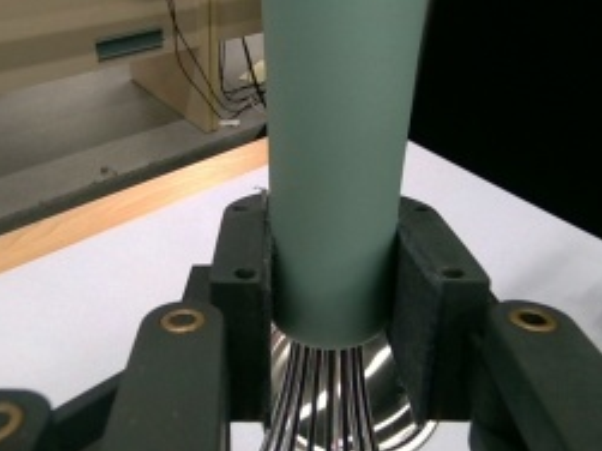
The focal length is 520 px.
distance from camera to point [104, 111] (metres): 1.89
point [317, 70] distance from point [497, 377] (metres): 0.05
point [106, 217] camera range (metres): 0.52
spatial distance point [104, 111] to point [20, 173] (metres): 0.46
farther target (point [382, 279], point [317, 70]): point [382, 279]
